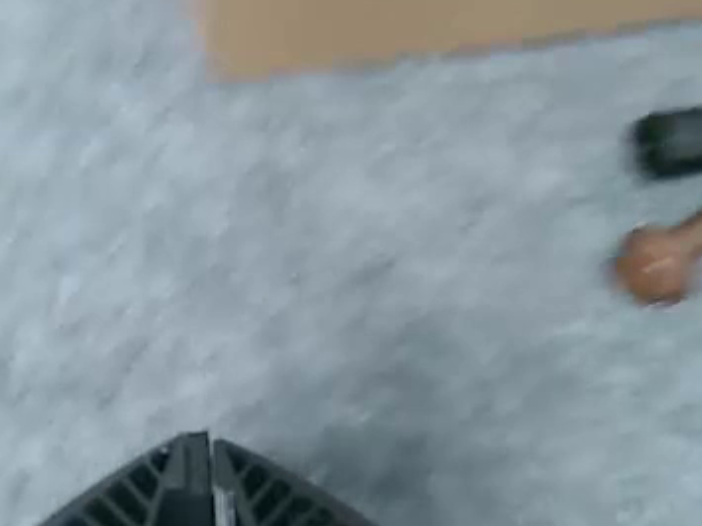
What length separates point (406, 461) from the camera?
7.95 inches

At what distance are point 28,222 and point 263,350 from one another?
0.222 feet

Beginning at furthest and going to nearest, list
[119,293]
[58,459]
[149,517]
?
1. [119,293]
2. [58,459]
3. [149,517]

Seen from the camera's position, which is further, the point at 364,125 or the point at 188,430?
the point at 364,125

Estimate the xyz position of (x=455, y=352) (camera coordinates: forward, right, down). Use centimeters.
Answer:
(21.8, 2.5, 2.2)

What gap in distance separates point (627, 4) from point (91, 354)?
0.600 feet

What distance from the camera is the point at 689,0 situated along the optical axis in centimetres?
27.9

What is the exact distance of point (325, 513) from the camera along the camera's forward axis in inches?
4.25

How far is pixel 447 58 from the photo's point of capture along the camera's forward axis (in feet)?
0.88

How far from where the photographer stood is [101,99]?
0.787 ft

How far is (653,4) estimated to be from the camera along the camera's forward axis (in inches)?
10.84

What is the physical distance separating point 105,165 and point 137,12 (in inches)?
2.17

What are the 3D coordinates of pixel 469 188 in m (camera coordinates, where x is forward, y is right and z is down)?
(0.244, 0.031, -0.020)

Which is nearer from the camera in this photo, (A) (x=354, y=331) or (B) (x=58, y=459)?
(B) (x=58, y=459)

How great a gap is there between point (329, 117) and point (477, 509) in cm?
11.2

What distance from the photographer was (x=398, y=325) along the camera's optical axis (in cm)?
21.9

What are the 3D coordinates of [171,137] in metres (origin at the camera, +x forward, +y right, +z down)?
(0.237, -0.048, -0.034)

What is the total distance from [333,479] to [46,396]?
0.220ft

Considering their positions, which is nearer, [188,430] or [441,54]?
[188,430]

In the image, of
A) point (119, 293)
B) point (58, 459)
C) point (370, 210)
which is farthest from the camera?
point (370, 210)

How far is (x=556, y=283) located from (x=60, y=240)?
0.12 m

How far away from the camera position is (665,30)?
28.6 cm

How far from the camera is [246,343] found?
0.21 metres
